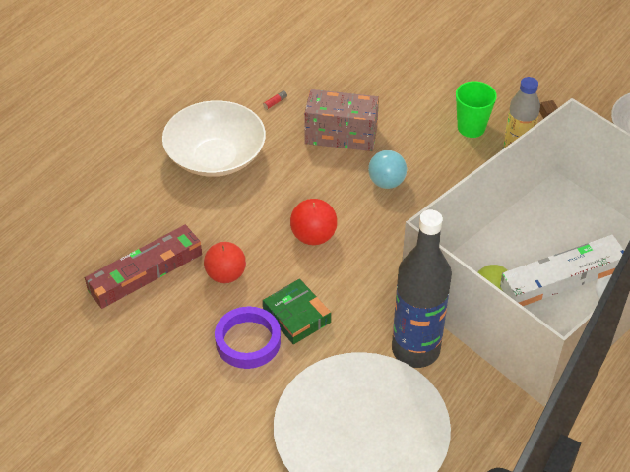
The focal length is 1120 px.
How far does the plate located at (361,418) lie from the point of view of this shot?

5.4 feet

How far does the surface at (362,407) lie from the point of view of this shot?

5.4 feet

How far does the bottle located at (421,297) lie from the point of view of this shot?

5.2 feet

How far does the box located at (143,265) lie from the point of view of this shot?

5.9 feet

